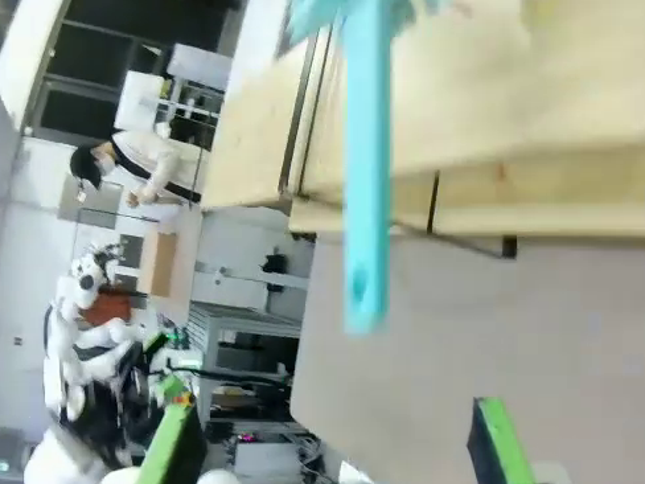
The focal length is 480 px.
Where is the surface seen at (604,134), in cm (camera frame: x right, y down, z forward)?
(13.3, -5.3, 19.7)

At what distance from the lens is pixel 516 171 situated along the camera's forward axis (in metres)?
0.462

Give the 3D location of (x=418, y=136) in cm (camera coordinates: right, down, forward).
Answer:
(6.6, -7.3, 32.2)

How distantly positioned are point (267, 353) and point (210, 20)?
5.133 meters

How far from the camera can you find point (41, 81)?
16.547 feet

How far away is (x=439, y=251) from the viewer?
30.31 inches

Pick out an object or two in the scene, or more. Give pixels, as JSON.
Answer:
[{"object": "flat teal handle", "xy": [362, 151]}]

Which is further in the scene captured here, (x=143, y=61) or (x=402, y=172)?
(x=143, y=61)

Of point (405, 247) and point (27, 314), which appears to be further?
point (27, 314)

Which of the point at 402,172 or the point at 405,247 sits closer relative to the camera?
the point at 402,172

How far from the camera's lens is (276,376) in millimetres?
2385

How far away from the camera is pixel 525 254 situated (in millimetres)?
617

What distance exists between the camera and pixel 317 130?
1.509ft

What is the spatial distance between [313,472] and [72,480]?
221.0 centimetres

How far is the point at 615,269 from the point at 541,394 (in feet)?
0.609

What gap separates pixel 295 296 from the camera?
3149 mm

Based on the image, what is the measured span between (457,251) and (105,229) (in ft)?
18.054

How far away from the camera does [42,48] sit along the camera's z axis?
15.508ft
